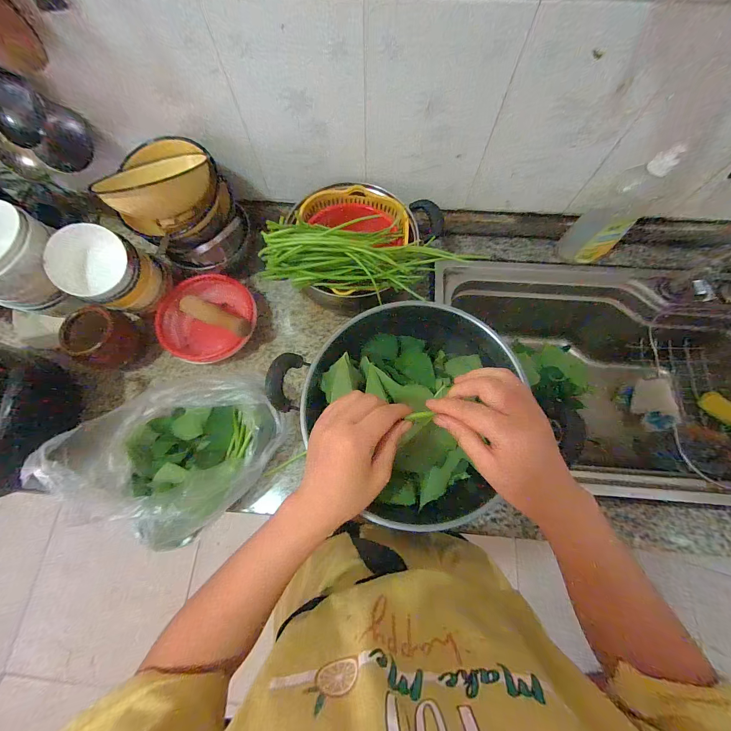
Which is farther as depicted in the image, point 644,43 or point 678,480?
point 678,480

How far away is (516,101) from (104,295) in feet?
2.351

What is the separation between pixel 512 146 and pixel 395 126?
0.667 ft

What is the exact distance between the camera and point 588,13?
36.0 cm

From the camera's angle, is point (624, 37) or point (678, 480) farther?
point (678, 480)

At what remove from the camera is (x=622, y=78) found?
42.4 centimetres

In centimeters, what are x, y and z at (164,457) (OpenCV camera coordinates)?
(-35.0, 16.1, 53.4)

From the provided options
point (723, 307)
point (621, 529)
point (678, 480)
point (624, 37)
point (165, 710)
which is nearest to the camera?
point (165, 710)

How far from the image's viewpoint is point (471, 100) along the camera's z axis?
45.1 cm

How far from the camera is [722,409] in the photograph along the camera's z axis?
28.22 inches

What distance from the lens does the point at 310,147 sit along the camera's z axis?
53.4 cm

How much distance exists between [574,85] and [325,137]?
1.224ft

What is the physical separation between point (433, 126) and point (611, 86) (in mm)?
247

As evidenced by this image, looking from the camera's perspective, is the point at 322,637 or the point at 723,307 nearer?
the point at 322,637

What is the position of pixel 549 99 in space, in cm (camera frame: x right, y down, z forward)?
(27.3, -39.6, 45.6)

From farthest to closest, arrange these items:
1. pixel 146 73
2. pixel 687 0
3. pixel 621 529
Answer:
1. pixel 621 529
2. pixel 146 73
3. pixel 687 0

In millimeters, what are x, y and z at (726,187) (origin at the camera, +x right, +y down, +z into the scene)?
(664, -326, 564)

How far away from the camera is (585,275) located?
73.7cm

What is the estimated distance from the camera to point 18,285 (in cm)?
48.4

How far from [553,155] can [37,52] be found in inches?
31.00

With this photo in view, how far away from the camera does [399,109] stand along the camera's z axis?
0.471 meters

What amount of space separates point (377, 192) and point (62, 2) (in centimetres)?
46.4

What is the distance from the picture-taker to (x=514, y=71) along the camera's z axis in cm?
41.9
